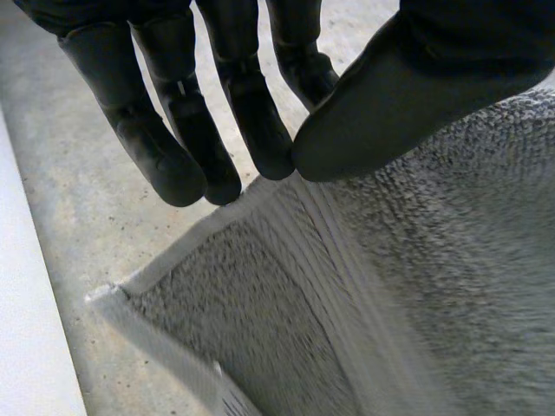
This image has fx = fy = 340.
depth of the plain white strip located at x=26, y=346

About 19.8 in

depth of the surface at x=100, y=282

About 24.6 in

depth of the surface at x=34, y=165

About 29.8 in

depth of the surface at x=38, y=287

About 23.5 in

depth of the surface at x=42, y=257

About 25.7 in

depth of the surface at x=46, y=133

About 31.2 in

